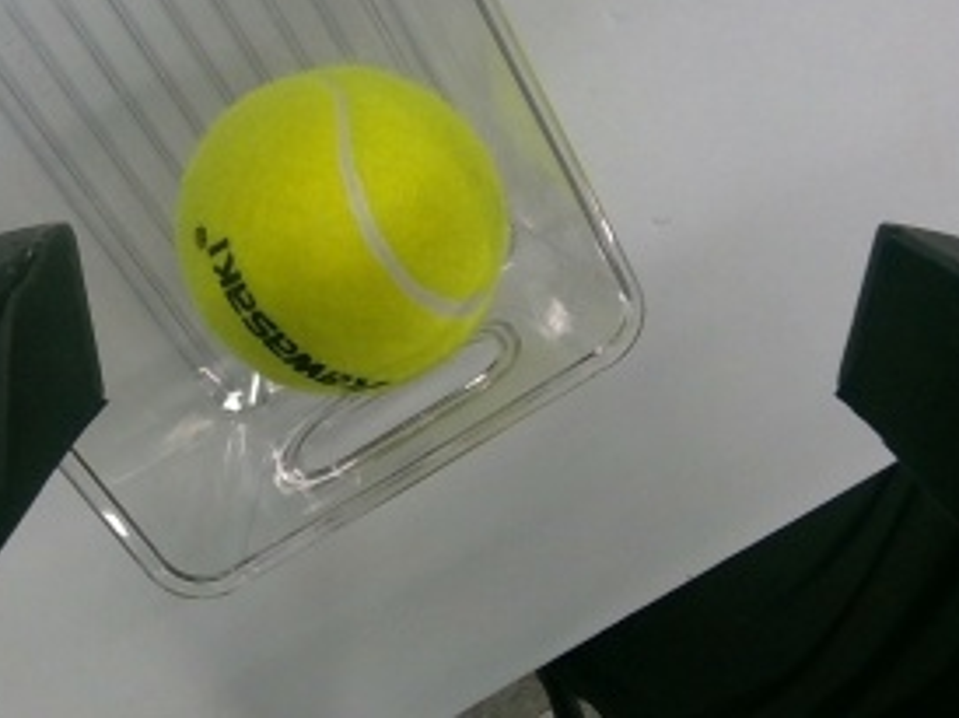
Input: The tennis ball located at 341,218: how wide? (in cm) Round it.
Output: 6
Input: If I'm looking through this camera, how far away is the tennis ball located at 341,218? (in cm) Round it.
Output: 13
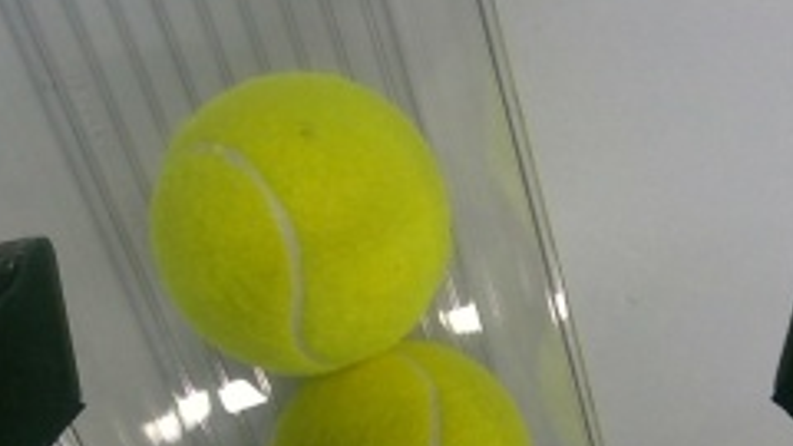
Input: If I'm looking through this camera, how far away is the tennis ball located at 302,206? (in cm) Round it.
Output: 14
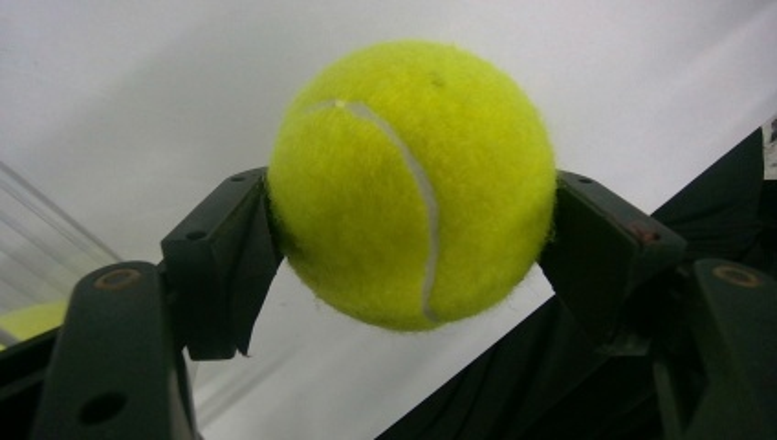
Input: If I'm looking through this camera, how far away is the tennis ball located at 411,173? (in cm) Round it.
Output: 8
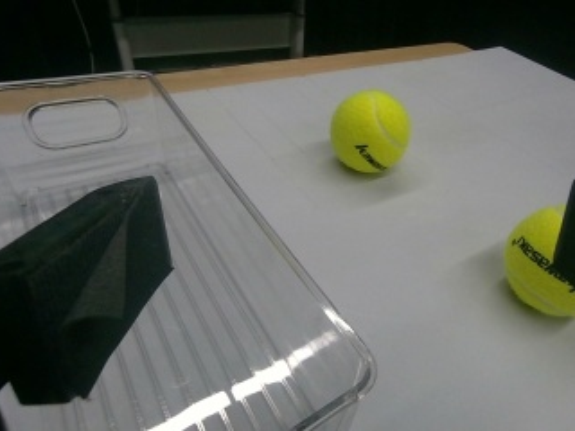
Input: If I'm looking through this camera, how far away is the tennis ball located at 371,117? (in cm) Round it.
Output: 29
